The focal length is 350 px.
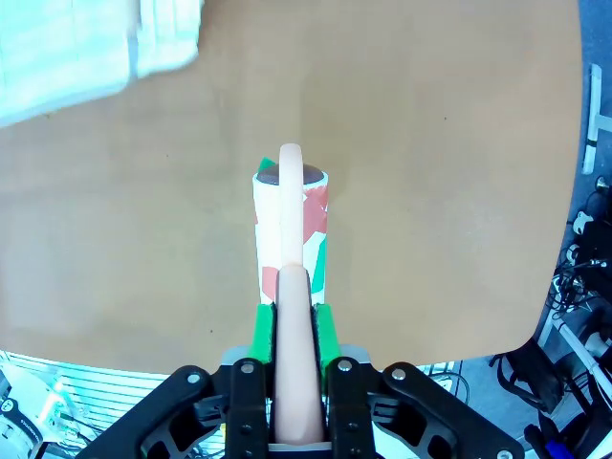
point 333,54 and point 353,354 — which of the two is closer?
point 353,354

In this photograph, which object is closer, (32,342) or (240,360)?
(240,360)

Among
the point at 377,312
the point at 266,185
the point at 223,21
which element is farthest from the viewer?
the point at 377,312

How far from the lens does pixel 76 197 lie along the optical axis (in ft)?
1.108

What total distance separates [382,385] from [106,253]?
0.379 metres

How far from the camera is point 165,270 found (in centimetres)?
38.0

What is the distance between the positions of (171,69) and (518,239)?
17.23 inches

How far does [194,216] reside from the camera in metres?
0.354

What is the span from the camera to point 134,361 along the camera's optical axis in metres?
0.445

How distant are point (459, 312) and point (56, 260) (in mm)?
537

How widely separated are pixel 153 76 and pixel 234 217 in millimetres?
169

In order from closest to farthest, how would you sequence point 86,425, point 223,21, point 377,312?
point 223,21, point 377,312, point 86,425

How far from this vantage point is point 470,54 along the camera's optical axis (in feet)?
0.946

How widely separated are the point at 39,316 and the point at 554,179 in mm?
745

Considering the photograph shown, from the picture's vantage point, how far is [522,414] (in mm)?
1630

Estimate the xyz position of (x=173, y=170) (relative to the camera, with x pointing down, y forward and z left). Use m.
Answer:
(-0.067, 0.332, 0.136)

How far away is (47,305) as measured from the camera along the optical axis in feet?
1.318

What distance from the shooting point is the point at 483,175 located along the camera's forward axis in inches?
13.51

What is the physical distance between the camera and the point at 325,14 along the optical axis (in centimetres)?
27.4

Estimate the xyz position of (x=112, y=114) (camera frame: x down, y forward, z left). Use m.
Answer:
(-0.126, 0.303, 0.200)

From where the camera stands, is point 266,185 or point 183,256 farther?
point 183,256

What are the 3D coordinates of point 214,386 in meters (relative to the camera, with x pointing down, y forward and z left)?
(0.048, 0.100, 0.029)

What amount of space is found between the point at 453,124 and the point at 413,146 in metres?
0.050
